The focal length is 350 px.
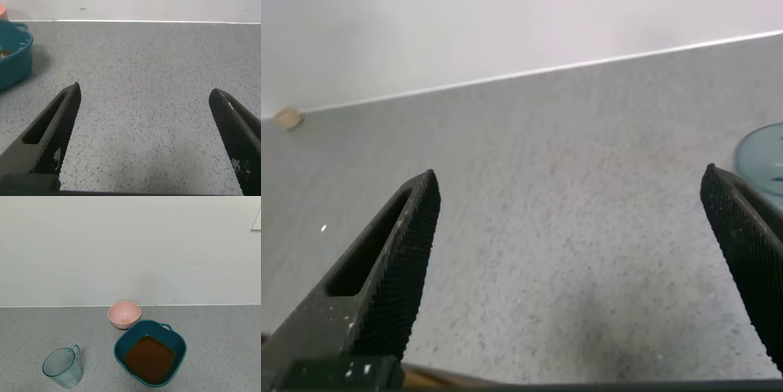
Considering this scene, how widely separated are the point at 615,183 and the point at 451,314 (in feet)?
0.87

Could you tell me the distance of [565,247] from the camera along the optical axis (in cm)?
43.1

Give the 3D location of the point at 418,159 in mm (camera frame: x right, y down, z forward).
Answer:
(-193, -68, 672)

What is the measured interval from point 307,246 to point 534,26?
22.04 inches

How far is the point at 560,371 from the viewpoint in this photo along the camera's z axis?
34.1 centimetres

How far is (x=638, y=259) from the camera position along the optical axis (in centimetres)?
38.6

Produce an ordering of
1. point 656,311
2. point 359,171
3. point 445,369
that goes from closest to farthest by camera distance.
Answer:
1. point 656,311
2. point 445,369
3. point 359,171

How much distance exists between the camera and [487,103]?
2.327 ft

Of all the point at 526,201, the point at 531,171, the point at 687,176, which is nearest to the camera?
the point at 687,176

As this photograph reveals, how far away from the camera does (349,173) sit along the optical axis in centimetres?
72.8

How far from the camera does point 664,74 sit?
1.878ft

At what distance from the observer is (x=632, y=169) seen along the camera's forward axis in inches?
18.46

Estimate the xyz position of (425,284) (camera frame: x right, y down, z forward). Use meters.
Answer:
(-0.126, 0.118, 0.473)

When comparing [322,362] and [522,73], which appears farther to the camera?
[522,73]

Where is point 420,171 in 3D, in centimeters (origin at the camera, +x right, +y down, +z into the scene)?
(-18.2, -4.4, 64.5)

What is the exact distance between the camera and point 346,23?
76.1cm

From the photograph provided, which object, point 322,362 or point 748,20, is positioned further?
point 748,20

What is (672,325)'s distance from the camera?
0.33 meters

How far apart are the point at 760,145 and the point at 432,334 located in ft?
1.33

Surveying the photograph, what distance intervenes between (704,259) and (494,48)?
0.56m

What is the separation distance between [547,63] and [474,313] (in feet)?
1.64

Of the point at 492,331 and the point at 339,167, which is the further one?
the point at 339,167

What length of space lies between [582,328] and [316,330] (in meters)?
0.33
